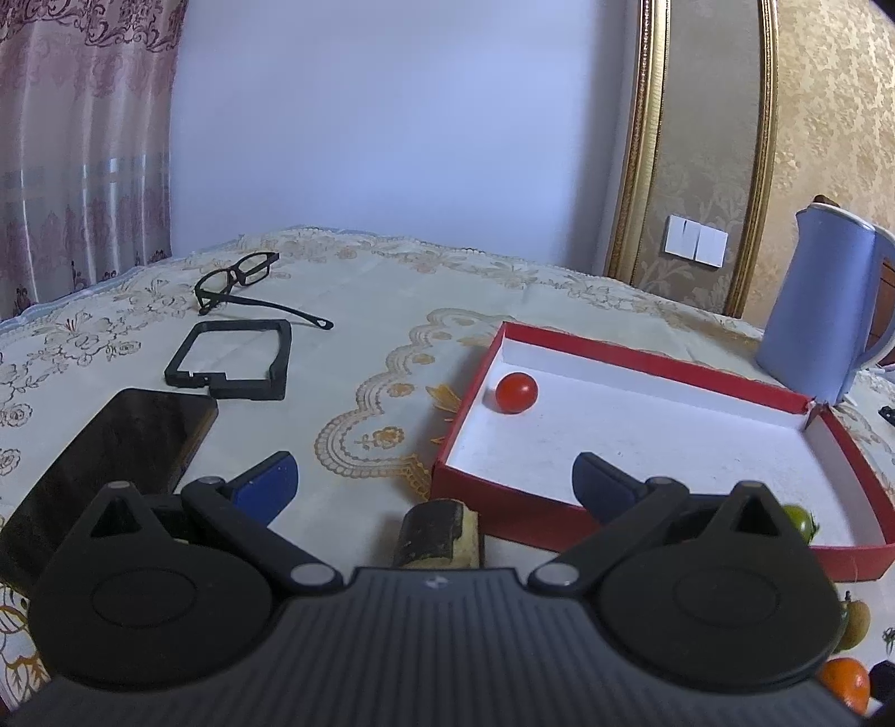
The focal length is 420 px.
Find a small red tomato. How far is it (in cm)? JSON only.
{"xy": [517, 390], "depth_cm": 26.4}
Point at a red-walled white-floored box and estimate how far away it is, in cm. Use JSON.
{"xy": [703, 428], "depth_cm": 27.1}
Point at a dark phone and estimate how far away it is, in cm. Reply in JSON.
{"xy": [144, 438], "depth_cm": 18.6}
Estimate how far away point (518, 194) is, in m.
0.927
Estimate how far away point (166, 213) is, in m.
1.015
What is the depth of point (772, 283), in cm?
84.4
